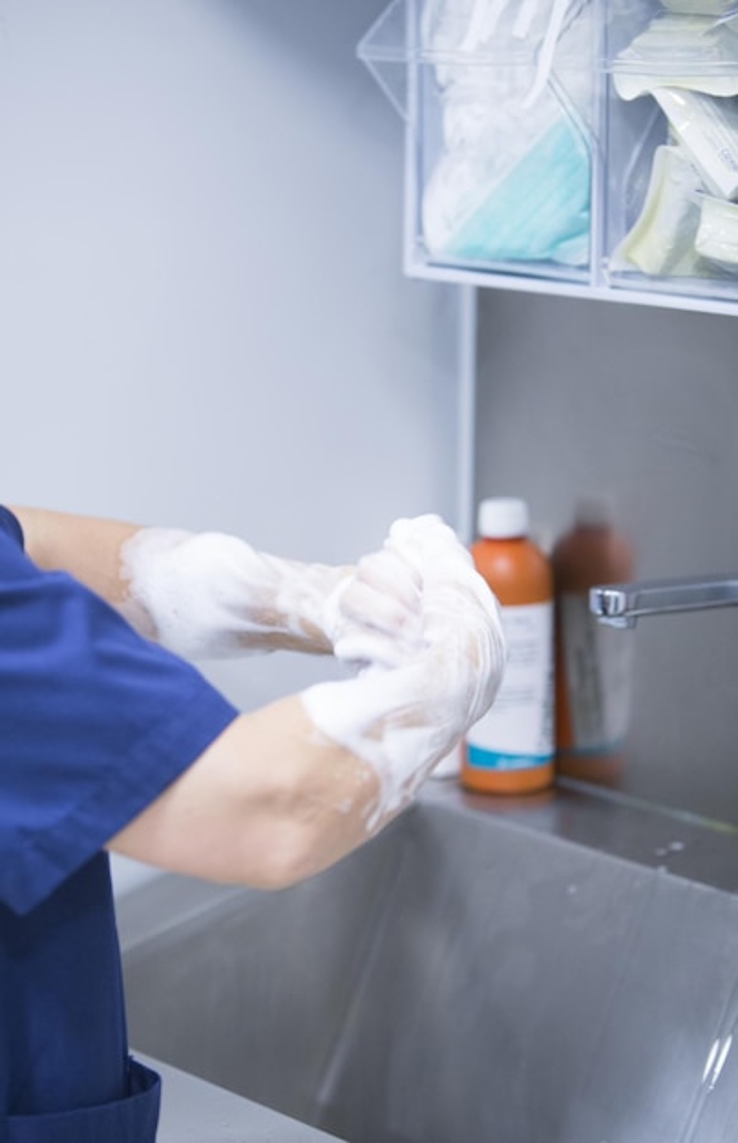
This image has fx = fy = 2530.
Along its longest axis, the antiseptic bottle near (527, 665) measures 0.2 metres.
Along the camera's viewing axis, the antiseptic bottle near (527, 665) is 1.8 metres out.
